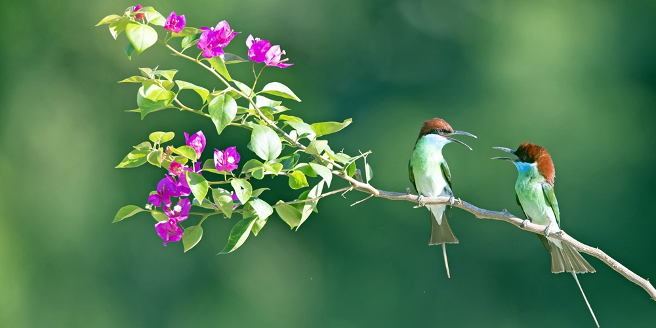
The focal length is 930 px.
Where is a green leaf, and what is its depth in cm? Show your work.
Position in the image: (329, 127)
Edge pixels: (312, 129), (352, 121)
Size in the image = sqrt((352 - 312)^2 + (129 - 121)^2) = 41 px
Physical size: about 4.9 cm
Depth = focal length * physical size / size in the image = 930 * 4.9 / 41 = 111.1 cm
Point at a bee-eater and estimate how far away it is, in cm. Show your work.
Position in the image: (434, 177)
Edge pixels: (431, 119), (449, 277)
Size in the image = sqrt((449 - 431)^2 + (277 - 119)^2) = 159 px
Physical size: about 25.6 cm
Depth = focal length * physical size / size in the image = 930 * 25.6 / 159 = 149.7 cm
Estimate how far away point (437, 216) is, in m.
1.451
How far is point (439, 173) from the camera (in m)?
1.518
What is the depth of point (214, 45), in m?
1.047
